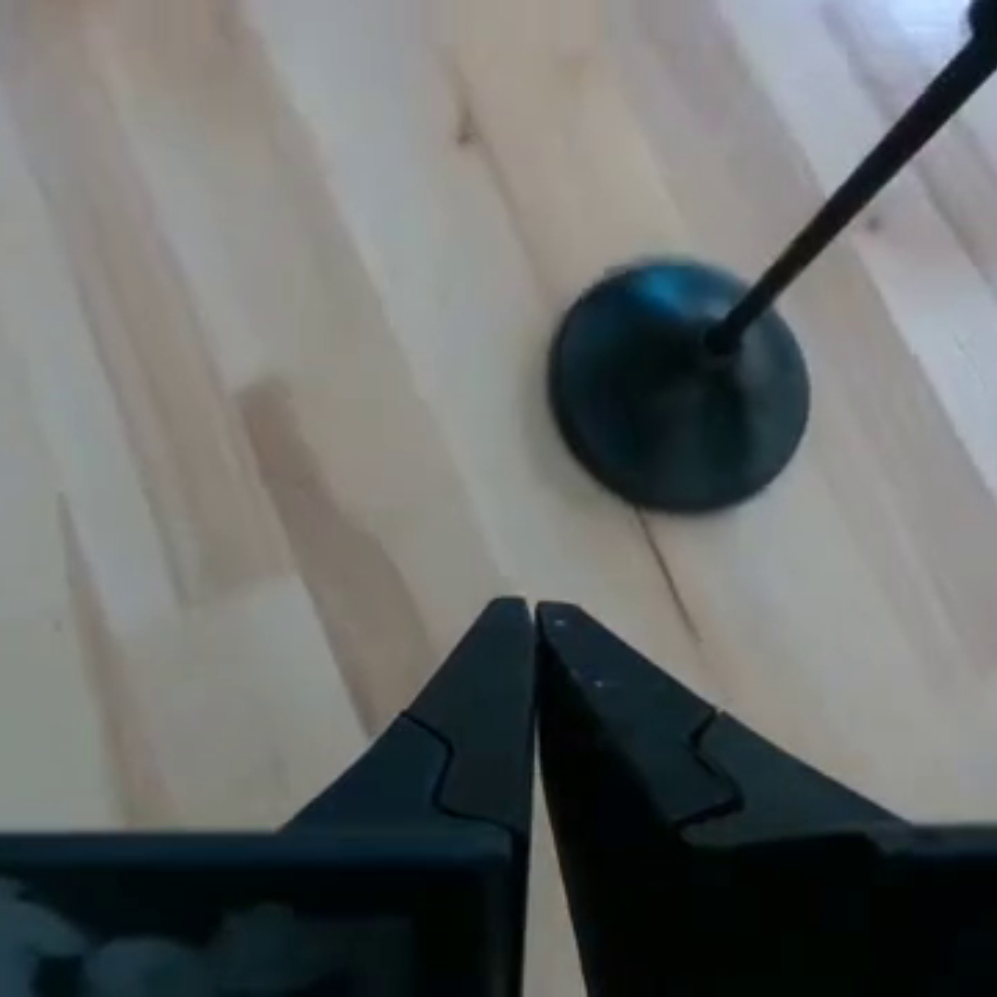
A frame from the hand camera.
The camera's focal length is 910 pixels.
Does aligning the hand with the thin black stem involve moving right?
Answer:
Yes.
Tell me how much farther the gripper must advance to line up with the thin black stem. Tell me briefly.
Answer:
Roughly 3.7 cm.
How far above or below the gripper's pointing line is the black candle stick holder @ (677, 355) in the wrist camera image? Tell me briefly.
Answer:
About 1.0 cm up.
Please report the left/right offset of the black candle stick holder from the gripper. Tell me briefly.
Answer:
Estimate: 4.3 cm right.
